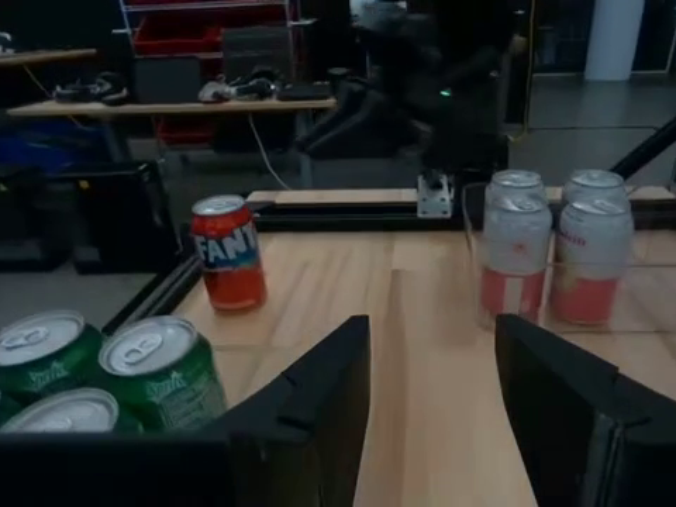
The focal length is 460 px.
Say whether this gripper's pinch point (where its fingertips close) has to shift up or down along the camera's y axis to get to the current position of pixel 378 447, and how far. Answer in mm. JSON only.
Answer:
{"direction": "down", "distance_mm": 129}

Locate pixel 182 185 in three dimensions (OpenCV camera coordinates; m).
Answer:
(-1.120, -0.496, 3.454)

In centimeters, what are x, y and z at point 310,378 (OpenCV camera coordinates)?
(-0.4, 2.0, 7.4)

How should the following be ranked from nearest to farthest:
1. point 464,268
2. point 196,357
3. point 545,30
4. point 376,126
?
point 196,357, point 376,126, point 464,268, point 545,30

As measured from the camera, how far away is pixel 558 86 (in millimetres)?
5085

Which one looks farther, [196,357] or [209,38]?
[209,38]

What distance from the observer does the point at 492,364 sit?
0.413 metres

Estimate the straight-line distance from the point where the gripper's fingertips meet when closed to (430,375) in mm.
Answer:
321

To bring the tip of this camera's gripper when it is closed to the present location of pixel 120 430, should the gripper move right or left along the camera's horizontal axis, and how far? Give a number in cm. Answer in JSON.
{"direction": "left", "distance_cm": 12.8}

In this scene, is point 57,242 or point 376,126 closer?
point 376,126

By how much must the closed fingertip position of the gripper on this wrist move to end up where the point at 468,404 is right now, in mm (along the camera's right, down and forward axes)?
(88, 107, 265)

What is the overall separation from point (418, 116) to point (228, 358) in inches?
11.52

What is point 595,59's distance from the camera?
4851 mm

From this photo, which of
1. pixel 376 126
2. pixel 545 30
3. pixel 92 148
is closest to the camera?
pixel 376 126

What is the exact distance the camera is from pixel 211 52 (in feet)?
11.192

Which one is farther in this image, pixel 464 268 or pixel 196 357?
pixel 464 268

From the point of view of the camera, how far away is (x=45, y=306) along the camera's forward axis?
238.9 cm

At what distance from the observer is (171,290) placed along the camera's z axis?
564 mm

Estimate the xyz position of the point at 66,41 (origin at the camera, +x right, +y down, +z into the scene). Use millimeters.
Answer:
(-2162, -1702, 3898)

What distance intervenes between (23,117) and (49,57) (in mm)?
486

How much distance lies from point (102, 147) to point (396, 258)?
3196 mm

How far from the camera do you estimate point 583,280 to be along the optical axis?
0.418 meters

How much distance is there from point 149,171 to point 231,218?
2244 mm

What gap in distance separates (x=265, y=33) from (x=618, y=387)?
3426 mm

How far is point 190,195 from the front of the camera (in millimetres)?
3257

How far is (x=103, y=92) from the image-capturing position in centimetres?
293.1

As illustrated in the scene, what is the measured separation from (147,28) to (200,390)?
13.070ft
